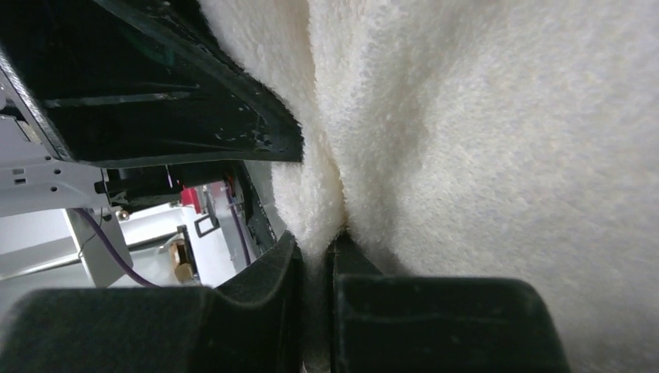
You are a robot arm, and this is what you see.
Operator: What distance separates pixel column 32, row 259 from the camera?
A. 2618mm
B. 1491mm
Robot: A
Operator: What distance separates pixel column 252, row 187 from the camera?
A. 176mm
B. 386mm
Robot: B
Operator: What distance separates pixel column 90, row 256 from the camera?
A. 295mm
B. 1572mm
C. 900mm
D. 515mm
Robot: C
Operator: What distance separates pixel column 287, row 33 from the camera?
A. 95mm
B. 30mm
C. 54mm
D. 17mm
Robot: A
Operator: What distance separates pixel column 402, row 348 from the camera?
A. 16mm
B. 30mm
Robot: B
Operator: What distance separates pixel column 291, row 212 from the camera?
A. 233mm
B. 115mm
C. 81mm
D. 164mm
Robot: B
